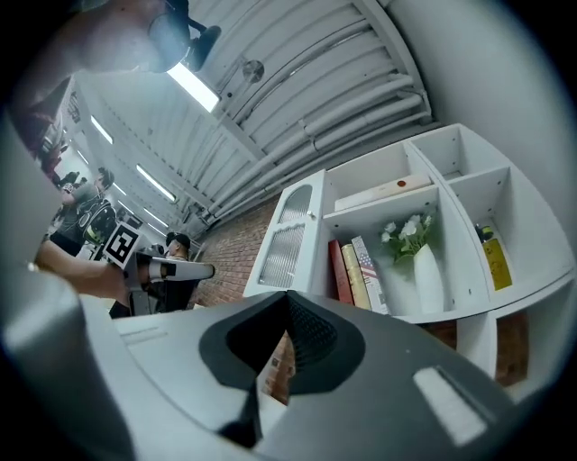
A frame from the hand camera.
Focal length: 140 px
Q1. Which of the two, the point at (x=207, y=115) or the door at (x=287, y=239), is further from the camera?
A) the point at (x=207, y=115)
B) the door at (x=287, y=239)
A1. A) the point at (x=207, y=115)

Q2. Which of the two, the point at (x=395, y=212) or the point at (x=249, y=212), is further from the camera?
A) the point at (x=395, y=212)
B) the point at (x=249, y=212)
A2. B) the point at (x=249, y=212)

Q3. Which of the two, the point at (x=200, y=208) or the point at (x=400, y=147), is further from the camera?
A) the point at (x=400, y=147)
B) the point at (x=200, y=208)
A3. B) the point at (x=200, y=208)

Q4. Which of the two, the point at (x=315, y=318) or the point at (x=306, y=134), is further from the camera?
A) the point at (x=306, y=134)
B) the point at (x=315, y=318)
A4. A) the point at (x=306, y=134)

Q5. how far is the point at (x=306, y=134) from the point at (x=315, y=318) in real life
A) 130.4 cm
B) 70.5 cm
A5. A) 130.4 cm

